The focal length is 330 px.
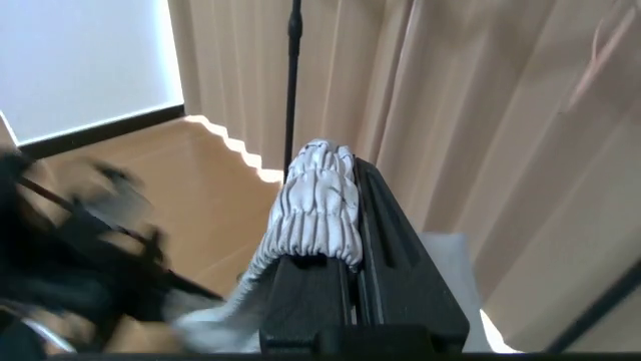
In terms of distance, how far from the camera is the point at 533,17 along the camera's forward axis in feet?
1.952

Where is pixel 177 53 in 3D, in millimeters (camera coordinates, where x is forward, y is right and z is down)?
(1454, -644, -575)

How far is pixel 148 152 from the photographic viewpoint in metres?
1.509

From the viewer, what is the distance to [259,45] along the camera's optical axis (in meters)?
1.089

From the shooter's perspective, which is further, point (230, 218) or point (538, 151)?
point (230, 218)

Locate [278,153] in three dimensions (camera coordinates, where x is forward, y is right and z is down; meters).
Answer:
(1.357, -0.173, -0.114)

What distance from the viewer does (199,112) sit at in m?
1.588

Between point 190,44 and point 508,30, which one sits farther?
point 190,44

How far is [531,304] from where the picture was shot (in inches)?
34.99

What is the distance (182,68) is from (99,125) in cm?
56.0

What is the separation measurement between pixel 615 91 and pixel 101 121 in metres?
1.978

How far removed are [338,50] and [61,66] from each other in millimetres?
1316

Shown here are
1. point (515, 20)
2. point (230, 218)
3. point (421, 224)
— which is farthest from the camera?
point (230, 218)

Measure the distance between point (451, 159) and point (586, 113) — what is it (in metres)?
0.297

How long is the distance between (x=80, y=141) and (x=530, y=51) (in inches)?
71.44

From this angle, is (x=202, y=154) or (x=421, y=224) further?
(x=202, y=154)

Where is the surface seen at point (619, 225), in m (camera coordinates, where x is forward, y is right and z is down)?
(0.667, 0.620, 0.091)

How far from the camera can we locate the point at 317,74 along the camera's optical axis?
3.293 ft

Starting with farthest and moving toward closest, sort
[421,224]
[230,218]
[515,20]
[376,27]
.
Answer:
[230,218], [421,224], [376,27], [515,20]

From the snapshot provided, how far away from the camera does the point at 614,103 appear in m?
0.583

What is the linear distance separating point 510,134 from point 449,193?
0.758 feet

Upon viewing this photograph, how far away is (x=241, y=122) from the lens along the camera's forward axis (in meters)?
1.405

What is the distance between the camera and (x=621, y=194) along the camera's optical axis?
64.1 cm
